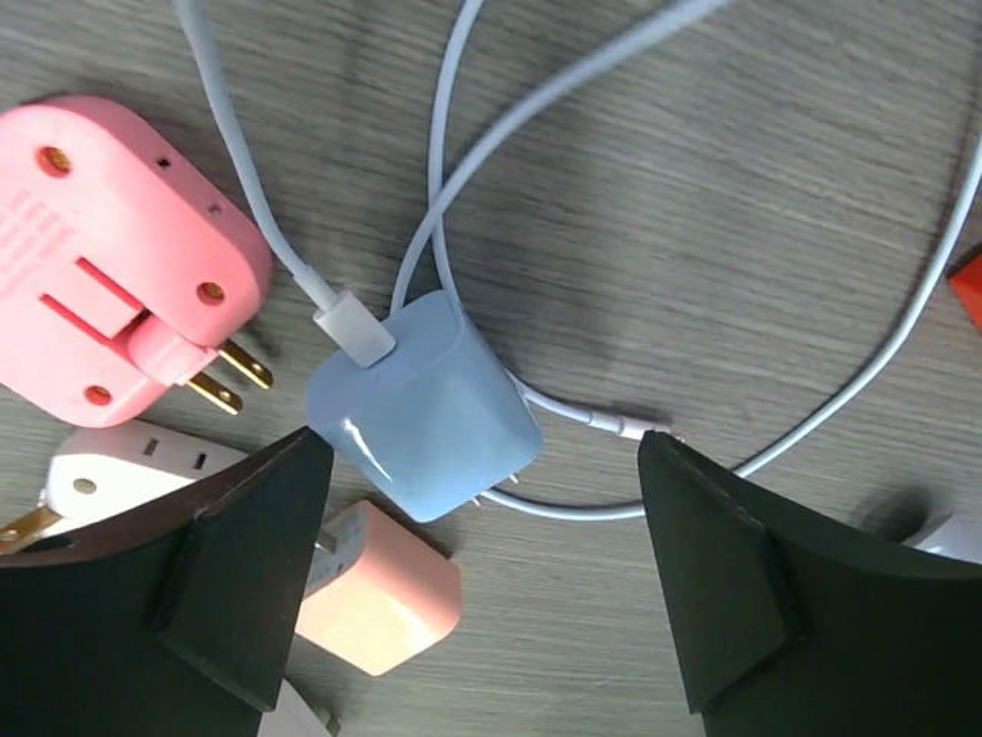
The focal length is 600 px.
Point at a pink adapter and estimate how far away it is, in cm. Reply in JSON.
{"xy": [123, 261], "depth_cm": 12.4}
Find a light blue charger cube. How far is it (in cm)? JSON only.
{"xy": [425, 407], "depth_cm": 13.3}
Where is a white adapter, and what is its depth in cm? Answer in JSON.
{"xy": [92, 461], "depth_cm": 15.0}
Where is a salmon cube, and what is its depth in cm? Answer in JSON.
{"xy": [381, 591], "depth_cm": 17.2}
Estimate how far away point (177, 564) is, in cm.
7.9
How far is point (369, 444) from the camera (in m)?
0.13
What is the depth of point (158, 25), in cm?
11.6
